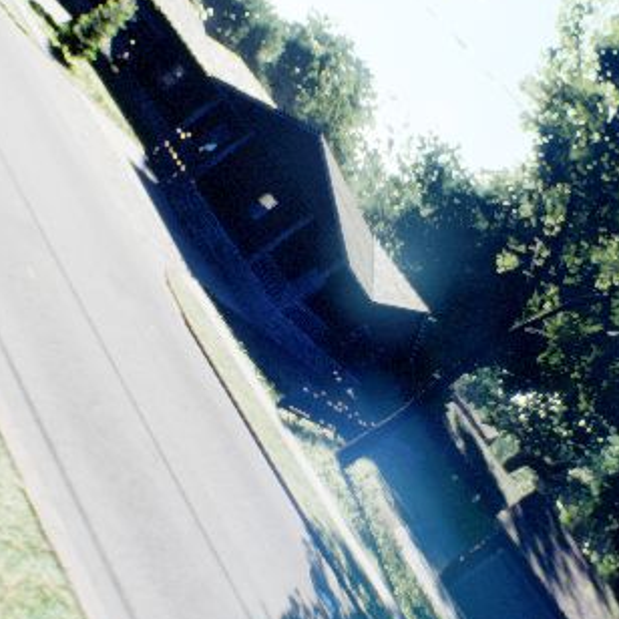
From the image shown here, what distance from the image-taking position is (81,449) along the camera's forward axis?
28.2 ft

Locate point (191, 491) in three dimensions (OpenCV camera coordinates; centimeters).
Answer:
(-187, 302, 1059)

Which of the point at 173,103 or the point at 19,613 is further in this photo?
the point at 173,103

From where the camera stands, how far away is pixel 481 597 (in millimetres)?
25132

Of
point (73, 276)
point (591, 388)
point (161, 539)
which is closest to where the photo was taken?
point (161, 539)

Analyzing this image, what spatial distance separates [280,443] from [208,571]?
7979mm

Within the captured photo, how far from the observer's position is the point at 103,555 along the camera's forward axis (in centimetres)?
743

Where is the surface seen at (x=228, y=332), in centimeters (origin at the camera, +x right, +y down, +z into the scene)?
(-244, 81, 2057)

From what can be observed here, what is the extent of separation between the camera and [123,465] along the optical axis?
9.25 m

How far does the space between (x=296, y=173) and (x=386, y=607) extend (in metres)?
18.0

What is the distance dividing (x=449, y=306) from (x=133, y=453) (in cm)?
3964

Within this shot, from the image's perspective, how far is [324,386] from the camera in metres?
32.9

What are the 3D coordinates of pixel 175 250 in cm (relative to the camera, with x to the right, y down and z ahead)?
(-433, -188, 2234)

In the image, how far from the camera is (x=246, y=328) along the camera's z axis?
2434 centimetres

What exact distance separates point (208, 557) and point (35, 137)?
37.6ft

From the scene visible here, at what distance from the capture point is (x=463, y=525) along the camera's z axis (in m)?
47.3

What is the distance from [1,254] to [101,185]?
8.93 meters

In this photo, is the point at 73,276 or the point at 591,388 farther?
the point at 591,388

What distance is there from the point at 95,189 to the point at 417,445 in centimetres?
3543

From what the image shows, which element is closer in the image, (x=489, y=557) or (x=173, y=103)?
(x=489, y=557)

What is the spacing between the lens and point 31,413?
820cm

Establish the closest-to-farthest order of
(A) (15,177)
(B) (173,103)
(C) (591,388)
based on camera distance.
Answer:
(A) (15,177)
(C) (591,388)
(B) (173,103)

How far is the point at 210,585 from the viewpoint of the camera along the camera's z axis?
8981 millimetres
